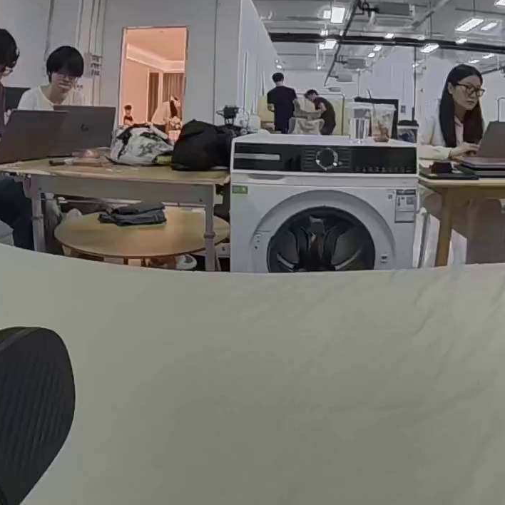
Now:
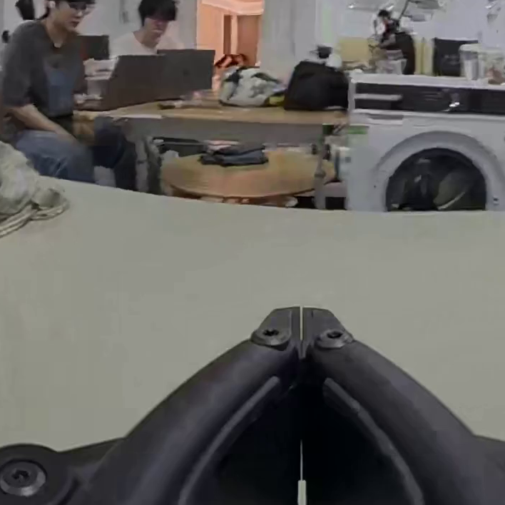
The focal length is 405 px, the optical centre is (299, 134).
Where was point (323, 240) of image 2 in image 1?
[178, 300]
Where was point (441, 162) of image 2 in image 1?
[332, 222]
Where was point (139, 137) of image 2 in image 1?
[37, 193]
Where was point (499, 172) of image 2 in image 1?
[386, 230]
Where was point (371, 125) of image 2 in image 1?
[251, 185]
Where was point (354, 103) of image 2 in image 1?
[234, 162]
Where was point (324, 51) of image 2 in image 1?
[230, 111]
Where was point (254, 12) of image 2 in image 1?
[179, 70]
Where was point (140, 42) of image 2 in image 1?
[47, 97]
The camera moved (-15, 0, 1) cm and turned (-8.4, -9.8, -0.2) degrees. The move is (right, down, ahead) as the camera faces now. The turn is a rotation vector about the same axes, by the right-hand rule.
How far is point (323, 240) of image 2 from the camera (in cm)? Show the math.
Same point in image 1: (178, 300)
Lens distortion: too large to triangulate
Depth by eye ≈ 74.7 cm
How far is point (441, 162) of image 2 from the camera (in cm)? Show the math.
Same point in image 1: (332, 222)
Lens distortion: too large to triangulate
Depth by eye ≈ 124.8 cm
